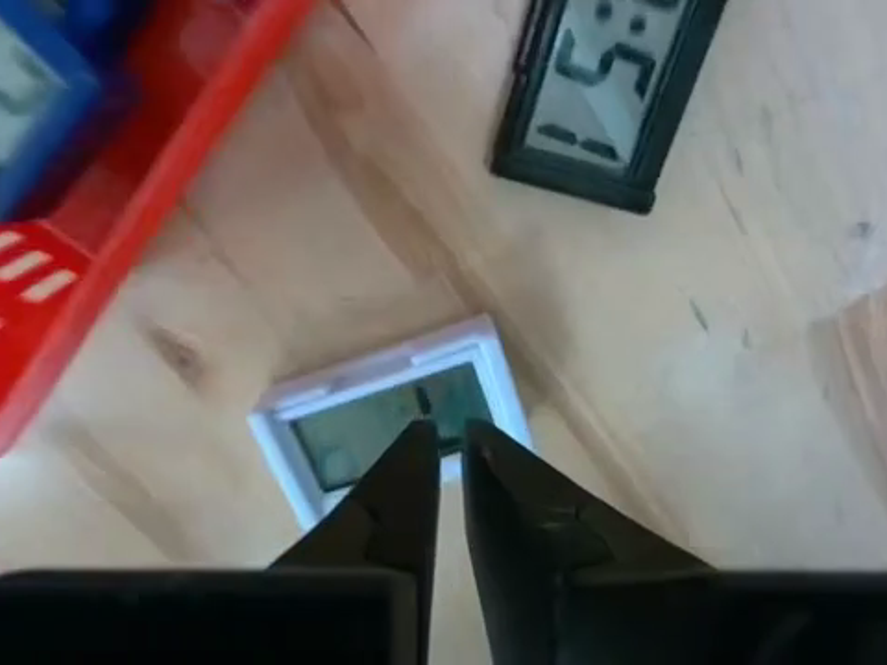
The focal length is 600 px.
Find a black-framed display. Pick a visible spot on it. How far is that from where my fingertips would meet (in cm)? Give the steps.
Where the fingertips would meet: at (454, 442), depth ~ 11.0 cm
Black-framed display: at (608, 58), depth ~ 11.4 cm
Forward = object depth - fingertip depth = 11.4 - 11.0 = 0.4 cm
Right of the fingertips ~ 3.0 cm
Down from the fingertips ~ -7.3 cm
Total distance = sqrt(forward**2 + right**2 + down**2) = sqrt(0.4**2 + 3.0**2 + (-7.3)**2) = 7.9 cm
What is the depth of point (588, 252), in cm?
13.8
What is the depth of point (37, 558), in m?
0.176
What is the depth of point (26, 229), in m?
0.133
